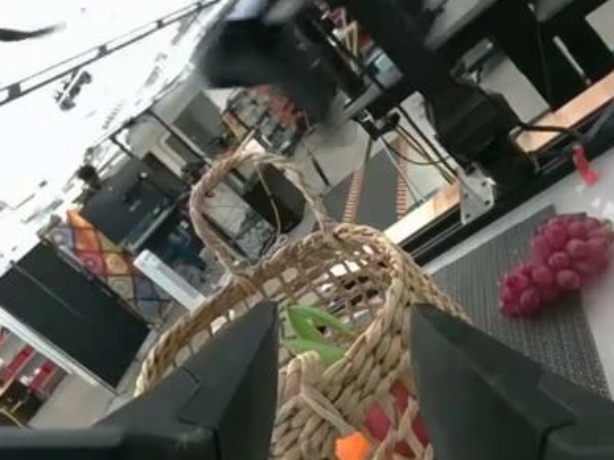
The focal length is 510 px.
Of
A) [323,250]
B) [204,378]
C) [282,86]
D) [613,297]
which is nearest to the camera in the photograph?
[204,378]

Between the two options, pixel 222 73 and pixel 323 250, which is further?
pixel 323 250

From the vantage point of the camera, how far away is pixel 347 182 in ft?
12.908

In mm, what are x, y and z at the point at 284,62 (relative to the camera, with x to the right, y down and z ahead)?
(-13, -97, 296)

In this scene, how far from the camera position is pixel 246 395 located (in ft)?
0.232

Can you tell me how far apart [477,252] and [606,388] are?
27.2 cm

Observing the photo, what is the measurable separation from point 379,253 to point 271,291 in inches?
5.72

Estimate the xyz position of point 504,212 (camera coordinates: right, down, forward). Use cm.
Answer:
(24.9, -2.2, 65.1)

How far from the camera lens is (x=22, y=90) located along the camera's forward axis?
3.631m

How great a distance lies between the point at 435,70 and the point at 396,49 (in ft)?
0.165

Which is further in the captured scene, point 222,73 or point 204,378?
point 222,73

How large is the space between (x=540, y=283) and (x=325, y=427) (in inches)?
10.70

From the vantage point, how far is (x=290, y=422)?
298 millimetres

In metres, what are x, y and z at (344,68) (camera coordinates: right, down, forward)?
(0.081, -0.355, 1.130)

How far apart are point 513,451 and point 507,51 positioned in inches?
40.81

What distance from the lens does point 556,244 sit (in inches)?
18.63

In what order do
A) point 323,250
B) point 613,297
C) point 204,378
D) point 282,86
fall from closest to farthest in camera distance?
point 204,378 < point 282,86 < point 613,297 < point 323,250

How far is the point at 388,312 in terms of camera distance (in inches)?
12.50

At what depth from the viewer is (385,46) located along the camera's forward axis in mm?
559

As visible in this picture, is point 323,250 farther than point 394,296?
Yes

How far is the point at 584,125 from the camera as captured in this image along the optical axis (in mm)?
628

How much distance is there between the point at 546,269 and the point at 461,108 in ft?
0.713

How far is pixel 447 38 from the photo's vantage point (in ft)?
3.182
